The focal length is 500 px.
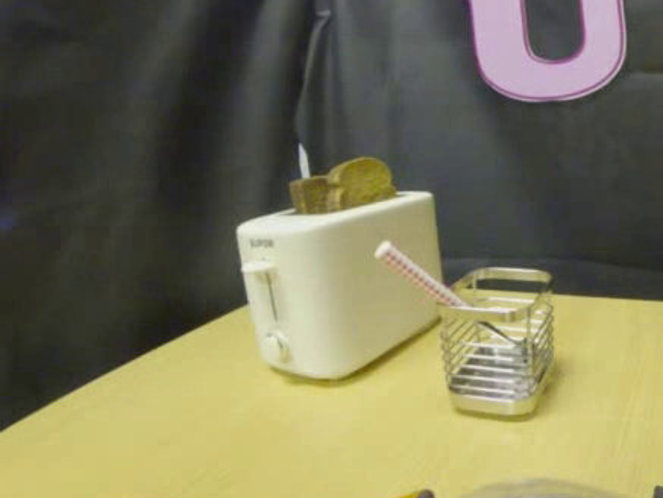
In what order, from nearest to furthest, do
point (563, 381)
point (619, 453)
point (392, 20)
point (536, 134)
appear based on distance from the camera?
point (619, 453), point (563, 381), point (536, 134), point (392, 20)

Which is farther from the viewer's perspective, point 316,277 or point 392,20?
point 392,20

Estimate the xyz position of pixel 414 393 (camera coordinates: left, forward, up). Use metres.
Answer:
(-0.066, 0.402, -0.140)

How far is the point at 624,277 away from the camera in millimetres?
655

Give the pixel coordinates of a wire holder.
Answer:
(495, 340)

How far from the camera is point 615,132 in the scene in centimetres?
62.8

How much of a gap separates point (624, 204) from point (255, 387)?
0.578 metres

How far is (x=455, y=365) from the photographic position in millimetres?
354

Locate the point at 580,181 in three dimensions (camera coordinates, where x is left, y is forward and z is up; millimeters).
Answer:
(-368, 683, 126)

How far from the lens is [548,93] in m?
0.697

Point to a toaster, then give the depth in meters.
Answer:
(340, 287), 0.442 meters

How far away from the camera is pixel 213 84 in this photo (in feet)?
2.898

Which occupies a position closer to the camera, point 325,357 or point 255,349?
point 325,357

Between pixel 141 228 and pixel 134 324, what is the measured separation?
0.575ft

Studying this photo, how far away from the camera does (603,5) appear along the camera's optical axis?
23.74 inches

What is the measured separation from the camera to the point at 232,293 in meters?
0.943

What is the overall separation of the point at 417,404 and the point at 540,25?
0.684m

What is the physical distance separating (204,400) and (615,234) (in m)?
0.618

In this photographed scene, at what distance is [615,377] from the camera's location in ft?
1.133
